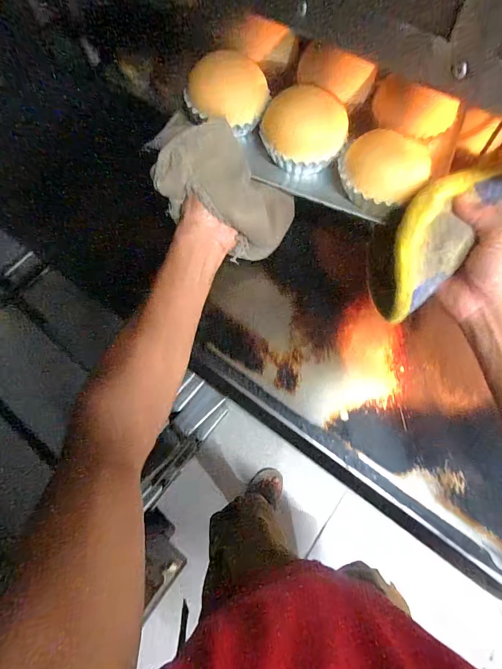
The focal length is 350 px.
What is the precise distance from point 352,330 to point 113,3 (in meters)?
0.739

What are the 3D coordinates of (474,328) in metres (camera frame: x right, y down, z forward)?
(0.214, -0.006, 0.339)

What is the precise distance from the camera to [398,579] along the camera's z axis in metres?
1.152

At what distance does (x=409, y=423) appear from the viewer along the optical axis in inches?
16.31

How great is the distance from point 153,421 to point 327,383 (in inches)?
8.43

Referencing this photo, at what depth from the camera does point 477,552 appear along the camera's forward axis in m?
0.365

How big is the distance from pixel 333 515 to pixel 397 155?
3.833 ft

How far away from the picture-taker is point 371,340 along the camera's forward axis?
45.8 centimetres

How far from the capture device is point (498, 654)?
3.396 feet

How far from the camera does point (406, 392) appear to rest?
1.410ft

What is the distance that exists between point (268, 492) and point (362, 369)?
945 mm

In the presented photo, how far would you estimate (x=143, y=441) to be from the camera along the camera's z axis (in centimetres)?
31.4

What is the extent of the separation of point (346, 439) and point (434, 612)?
1.098 meters

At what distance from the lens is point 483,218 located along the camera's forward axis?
1.089ft

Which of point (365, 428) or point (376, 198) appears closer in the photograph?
point (376, 198)

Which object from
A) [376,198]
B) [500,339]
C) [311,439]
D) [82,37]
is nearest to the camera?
[500,339]

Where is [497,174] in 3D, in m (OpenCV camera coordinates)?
(0.235, -0.153, 0.338)

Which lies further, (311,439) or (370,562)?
(370,562)

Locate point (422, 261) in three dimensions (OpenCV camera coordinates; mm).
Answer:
(163, -69, 338)

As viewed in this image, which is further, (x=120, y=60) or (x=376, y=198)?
(x=120, y=60)

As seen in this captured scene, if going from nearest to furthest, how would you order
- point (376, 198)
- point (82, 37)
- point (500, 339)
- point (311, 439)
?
1. point (500, 339)
2. point (376, 198)
3. point (311, 439)
4. point (82, 37)

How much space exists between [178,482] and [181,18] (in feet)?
4.120

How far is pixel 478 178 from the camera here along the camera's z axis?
13.61 inches
